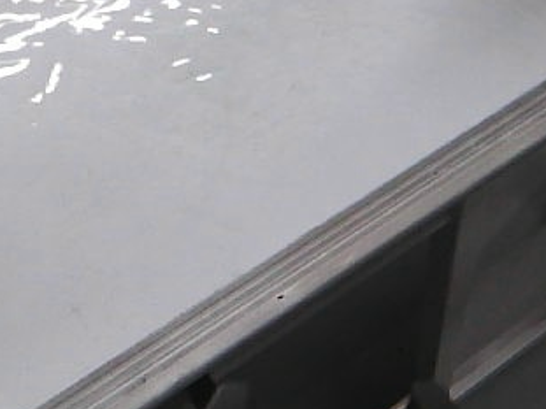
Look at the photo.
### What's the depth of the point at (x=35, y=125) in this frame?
242mm

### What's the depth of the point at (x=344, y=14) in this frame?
271mm

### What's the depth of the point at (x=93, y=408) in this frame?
261mm

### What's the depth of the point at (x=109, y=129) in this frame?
250mm

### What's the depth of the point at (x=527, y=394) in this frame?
1097mm

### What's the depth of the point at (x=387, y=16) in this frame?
276mm

